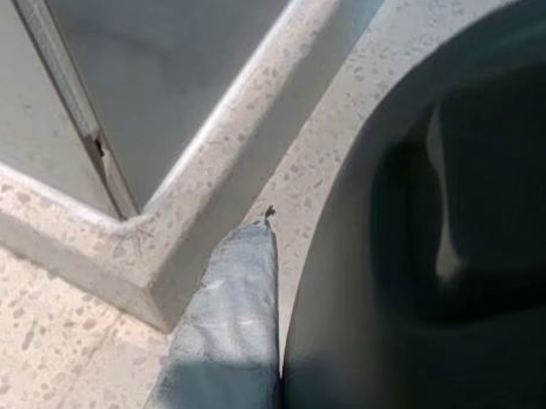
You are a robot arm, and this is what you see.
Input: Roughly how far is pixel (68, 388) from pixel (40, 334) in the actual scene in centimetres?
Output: 2.4 cm
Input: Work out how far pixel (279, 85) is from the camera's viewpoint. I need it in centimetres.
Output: 27.8 cm
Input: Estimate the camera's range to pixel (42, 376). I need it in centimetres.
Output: 26.8 cm
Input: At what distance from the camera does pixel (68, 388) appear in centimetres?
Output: 26.6 cm
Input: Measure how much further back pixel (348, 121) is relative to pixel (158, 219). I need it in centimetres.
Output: 6.6 cm
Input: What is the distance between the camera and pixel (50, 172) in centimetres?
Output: 24.2 cm
